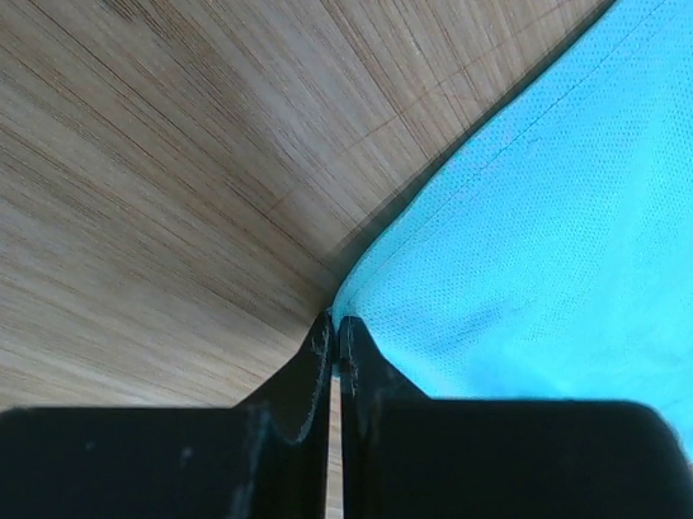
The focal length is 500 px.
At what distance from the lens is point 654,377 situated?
11.41 inches

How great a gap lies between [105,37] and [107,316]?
0.064 meters

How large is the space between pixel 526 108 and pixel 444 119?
0.023m

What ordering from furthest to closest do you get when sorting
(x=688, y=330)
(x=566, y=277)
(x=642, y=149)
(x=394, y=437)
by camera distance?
(x=688, y=330), (x=566, y=277), (x=642, y=149), (x=394, y=437)

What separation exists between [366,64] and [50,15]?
57mm

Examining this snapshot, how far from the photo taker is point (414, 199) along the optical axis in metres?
0.132

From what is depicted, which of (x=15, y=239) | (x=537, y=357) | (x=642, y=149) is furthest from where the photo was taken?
(x=537, y=357)

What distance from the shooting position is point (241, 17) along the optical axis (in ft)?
0.290

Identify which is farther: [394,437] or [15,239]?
[15,239]

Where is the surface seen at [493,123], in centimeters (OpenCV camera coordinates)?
(3.7, -3.4, 12.5)

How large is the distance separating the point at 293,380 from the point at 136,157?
2.07 inches

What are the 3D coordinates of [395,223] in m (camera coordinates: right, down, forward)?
(0.013, -0.010, 0.134)

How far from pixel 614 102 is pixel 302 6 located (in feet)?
0.305

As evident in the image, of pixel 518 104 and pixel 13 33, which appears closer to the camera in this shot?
pixel 13 33

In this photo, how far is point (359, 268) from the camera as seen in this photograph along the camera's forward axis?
0.456ft

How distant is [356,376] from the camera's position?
94 millimetres

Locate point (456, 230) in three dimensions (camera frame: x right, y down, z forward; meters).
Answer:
(0.032, -0.008, 0.144)

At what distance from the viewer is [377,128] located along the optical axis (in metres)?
0.114

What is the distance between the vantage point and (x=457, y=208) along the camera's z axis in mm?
138

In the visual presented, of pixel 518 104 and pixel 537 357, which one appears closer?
pixel 518 104

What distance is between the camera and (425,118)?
0.118 meters

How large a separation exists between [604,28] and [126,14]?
0.107 meters

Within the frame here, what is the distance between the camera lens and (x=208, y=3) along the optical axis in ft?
0.279
